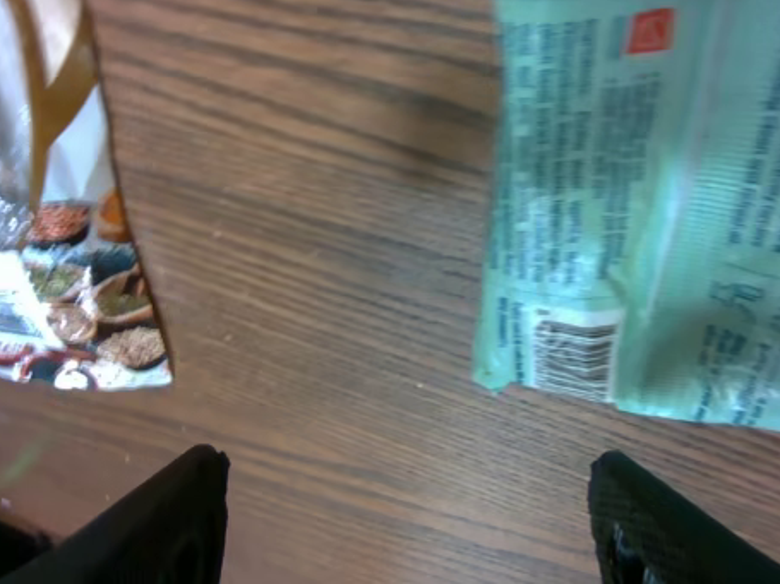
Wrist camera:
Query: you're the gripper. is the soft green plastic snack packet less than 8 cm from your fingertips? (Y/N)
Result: Y
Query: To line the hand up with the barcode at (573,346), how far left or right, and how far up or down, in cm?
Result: right by 3 cm, up by 2 cm
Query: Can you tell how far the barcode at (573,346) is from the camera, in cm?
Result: around 10 cm
